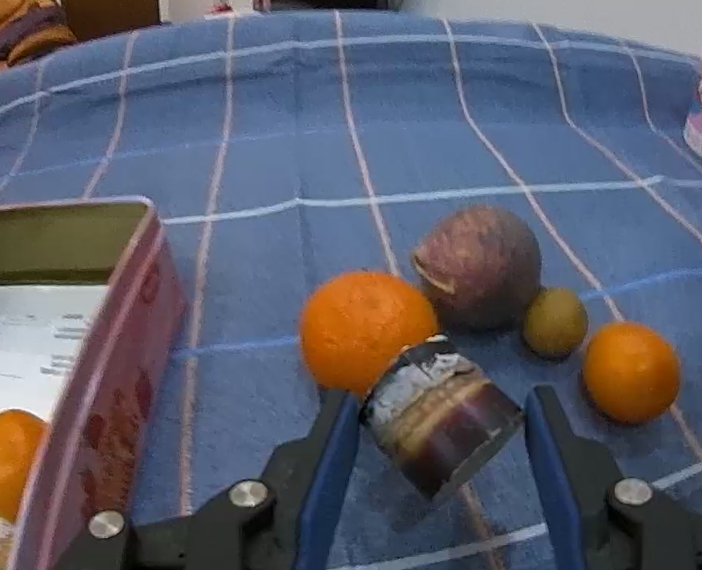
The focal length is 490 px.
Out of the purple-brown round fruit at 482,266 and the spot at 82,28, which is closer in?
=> The purple-brown round fruit at 482,266
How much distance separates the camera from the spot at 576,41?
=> Approx. 36.4 cm
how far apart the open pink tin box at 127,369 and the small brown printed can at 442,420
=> Approx. 10.3 cm
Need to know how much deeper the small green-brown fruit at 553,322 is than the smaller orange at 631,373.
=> Approx. 2.6 cm
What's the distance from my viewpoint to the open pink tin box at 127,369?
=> Approx. 14.7 cm
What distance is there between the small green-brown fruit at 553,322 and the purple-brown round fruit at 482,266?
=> Approx. 3.5 cm
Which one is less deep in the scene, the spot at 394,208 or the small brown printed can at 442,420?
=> The small brown printed can at 442,420
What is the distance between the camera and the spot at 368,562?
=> Approx. 12.4 cm
